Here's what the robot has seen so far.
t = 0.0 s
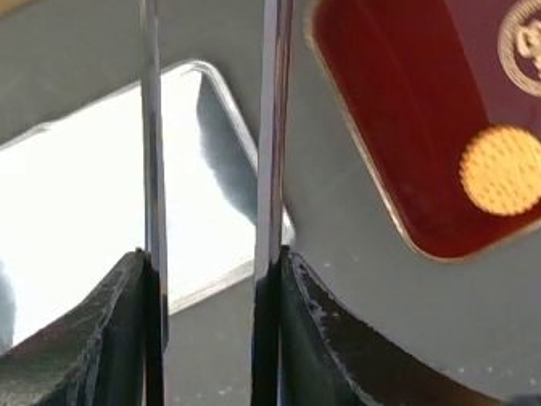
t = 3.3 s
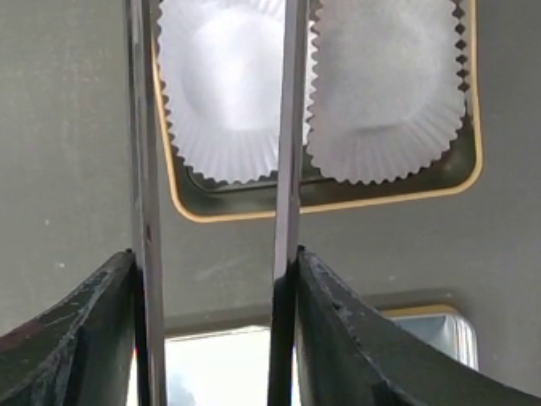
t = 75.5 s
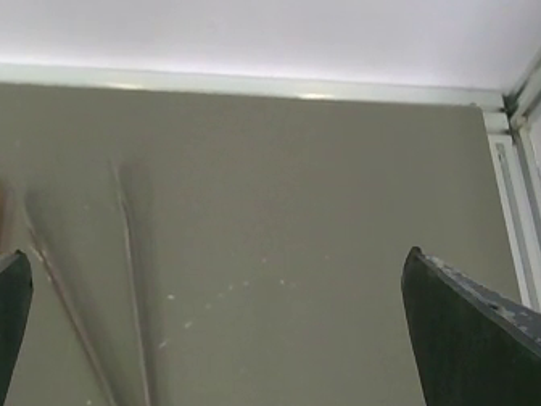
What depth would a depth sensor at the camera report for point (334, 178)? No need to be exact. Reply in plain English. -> It's 63 centimeters away.
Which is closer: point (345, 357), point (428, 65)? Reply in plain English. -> Point (345, 357) sits closer.
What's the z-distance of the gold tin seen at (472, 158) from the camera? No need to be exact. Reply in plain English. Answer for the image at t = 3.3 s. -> 24 centimeters.
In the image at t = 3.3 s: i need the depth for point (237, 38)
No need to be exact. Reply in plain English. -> I'd say 25 centimeters.
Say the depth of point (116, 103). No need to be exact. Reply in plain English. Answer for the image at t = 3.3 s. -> Roughly 27 centimeters.
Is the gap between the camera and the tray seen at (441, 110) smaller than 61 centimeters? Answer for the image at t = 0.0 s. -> yes
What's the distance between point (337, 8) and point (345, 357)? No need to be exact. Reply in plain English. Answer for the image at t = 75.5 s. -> They're about 32 centimeters apart.
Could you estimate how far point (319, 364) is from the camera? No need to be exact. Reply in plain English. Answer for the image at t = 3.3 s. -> Looks like 10 centimeters.
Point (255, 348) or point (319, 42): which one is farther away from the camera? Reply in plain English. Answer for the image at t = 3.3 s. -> It's point (255, 348).
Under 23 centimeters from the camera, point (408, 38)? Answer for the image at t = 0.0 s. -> no
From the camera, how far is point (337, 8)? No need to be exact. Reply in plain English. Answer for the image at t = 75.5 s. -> Approximately 61 centimeters.
